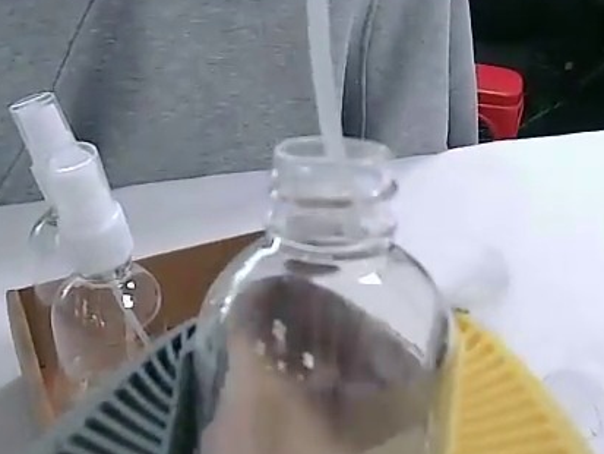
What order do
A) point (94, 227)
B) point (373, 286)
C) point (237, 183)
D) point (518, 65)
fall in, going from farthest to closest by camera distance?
1. point (518, 65)
2. point (237, 183)
3. point (94, 227)
4. point (373, 286)

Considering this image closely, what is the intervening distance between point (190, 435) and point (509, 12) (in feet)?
7.273

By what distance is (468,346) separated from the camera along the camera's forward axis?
109 mm

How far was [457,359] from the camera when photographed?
106 mm

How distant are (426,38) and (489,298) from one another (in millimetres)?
230

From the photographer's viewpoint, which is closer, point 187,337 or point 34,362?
point 187,337

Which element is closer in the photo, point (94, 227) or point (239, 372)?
point (239, 372)

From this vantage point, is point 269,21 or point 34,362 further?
point 269,21

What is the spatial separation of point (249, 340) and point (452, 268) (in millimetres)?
368

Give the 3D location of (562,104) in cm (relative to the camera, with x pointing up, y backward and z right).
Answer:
(40.7, -218.9, 86.6)

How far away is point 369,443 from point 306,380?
14 mm

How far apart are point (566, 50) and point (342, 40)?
6.044 feet

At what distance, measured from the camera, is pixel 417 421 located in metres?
0.102

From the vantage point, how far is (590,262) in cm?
46.2

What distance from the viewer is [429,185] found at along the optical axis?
1.824 ft

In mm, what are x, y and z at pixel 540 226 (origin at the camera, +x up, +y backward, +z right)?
(1, -504, 181)

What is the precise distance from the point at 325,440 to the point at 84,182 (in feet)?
0.507

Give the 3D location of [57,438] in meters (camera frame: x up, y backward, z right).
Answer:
(-0.028, -0.089, -0.032)

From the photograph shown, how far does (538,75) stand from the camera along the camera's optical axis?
7.023 feet

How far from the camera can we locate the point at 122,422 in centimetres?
9.3

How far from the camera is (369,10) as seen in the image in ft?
1.696

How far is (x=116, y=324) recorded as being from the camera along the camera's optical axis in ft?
0.850

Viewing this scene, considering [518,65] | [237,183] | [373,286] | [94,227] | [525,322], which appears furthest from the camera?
[518,65]
